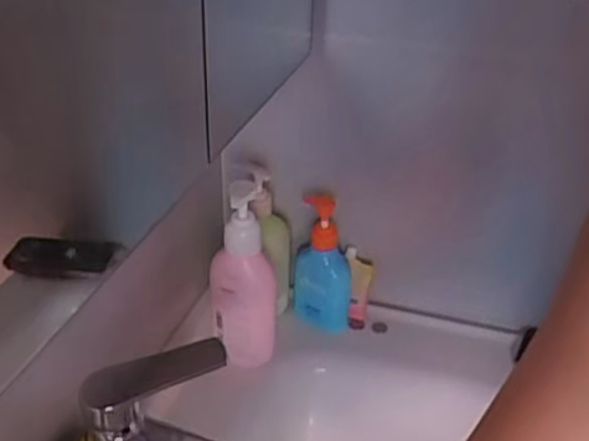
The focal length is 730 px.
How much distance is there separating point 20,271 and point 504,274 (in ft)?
2.12

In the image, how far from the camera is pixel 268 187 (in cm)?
85.9

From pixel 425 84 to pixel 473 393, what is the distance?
1.185 feet

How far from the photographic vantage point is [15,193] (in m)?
1.23

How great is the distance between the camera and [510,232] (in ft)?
2.84

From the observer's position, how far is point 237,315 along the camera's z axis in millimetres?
802

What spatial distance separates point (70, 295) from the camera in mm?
981

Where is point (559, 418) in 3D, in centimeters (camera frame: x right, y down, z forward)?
(9.6, 7.2, 26.7)

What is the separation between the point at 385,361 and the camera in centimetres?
88.9

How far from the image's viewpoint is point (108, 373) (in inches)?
21.61

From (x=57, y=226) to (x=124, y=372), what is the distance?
2.815 feet

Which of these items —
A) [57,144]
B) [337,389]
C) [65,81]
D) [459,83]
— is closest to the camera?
[459,83]

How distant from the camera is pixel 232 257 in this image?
0.77 metres

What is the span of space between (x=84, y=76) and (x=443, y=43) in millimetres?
510

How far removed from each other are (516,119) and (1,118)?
74.3 cm

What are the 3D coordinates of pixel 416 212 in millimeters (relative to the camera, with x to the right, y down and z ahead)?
(150, -10, 902)

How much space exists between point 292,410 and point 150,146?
1.866ft

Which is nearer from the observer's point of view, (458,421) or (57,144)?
(458,421)

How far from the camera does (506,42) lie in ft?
2.42

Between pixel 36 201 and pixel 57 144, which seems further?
pixel 36 201

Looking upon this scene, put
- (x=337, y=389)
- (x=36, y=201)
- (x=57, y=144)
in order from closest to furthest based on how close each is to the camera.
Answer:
(x=337, y=389)
(x=57, y=144)
(x=36, y=201)

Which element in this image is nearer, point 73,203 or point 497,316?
point 497,316

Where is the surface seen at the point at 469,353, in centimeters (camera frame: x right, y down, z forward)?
(20.9, 16.0, 87.7)
